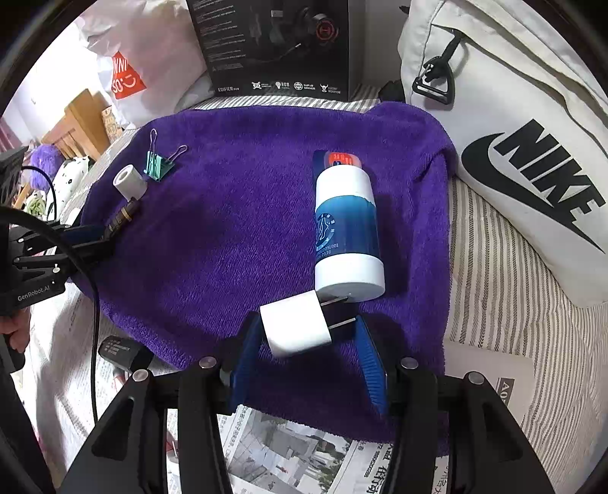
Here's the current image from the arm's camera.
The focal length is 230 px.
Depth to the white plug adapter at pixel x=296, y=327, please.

0.103 metres

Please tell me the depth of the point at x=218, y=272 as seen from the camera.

0.146 metres

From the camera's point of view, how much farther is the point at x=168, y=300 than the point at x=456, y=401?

0.083 metres

